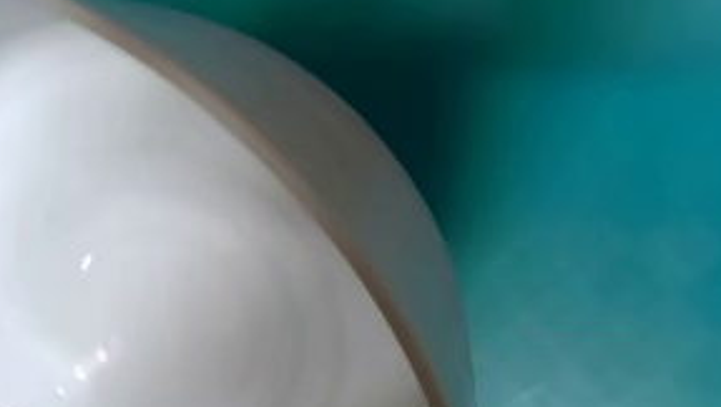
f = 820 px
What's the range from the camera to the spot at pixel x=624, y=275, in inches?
5.9 inches.
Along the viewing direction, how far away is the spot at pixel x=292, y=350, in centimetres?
14.5 centimetres.
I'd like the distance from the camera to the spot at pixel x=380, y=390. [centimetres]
14.3 centimetres.
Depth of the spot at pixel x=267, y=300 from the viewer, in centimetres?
14.4 centimetres.
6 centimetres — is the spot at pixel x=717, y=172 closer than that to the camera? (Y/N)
N.
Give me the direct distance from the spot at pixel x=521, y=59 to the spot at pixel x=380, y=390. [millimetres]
63 millimetres.
